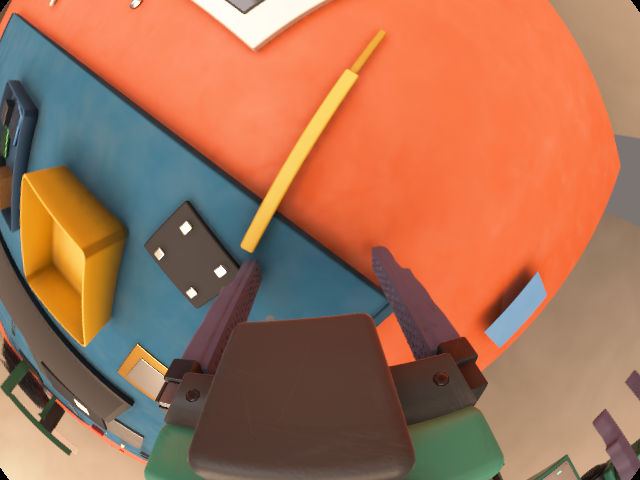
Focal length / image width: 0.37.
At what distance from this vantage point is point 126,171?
13.7 centimetres

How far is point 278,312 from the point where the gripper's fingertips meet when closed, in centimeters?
5.3

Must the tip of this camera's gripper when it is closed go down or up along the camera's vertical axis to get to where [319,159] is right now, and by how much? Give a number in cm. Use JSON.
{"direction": "up", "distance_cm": 7.4}

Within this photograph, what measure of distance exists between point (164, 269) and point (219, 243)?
2.27 inches

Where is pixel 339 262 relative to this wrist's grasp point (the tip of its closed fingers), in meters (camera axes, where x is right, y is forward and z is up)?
(0.017, 0.004, 0.000)

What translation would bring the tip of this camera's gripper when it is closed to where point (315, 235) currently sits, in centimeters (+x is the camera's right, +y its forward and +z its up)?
(0.0, 1.2, 2.0)

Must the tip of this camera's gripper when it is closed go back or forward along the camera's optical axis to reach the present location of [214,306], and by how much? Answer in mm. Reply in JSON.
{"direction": "back", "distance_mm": 58}

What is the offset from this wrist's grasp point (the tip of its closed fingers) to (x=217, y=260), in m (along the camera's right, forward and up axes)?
(-0.070, -0.009, 0.002)

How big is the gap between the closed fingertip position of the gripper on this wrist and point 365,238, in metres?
0.045

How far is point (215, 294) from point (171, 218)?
0.067 meters

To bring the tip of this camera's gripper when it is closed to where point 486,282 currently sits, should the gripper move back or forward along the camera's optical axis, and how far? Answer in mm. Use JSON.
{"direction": "forward", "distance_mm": 35}

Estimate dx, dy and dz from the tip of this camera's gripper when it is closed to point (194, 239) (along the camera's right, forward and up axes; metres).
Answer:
(-0.086, -0.015, 0.017)

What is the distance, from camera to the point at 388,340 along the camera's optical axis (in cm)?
22.2

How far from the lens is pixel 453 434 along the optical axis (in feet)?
0.107

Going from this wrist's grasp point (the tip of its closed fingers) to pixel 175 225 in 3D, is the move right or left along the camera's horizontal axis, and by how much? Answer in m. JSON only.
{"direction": "left", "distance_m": 0.101}

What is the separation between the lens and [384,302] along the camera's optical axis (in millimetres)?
182

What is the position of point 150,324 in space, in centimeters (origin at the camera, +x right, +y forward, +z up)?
(-17.4, 18.9, -8.7)

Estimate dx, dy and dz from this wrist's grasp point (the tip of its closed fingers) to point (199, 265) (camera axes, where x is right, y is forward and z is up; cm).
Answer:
(-8.6, -0.8, -0.2)

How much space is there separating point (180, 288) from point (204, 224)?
0.202 ft

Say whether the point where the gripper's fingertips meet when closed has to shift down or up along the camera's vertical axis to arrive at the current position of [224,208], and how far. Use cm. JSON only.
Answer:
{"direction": "up", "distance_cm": 3.8}
